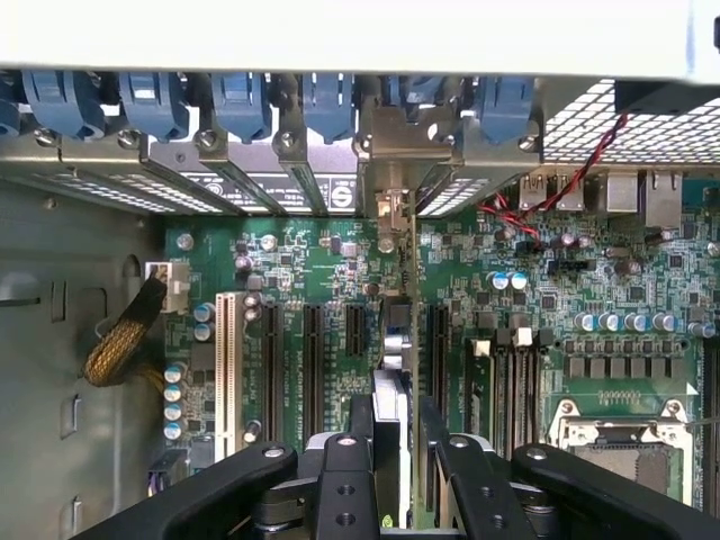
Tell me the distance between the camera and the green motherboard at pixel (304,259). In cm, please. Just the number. 22.3
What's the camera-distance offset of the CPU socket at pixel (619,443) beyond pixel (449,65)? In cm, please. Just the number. 15.1
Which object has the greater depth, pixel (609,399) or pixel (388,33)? pixel (609,399)
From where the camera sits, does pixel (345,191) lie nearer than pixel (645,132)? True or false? False
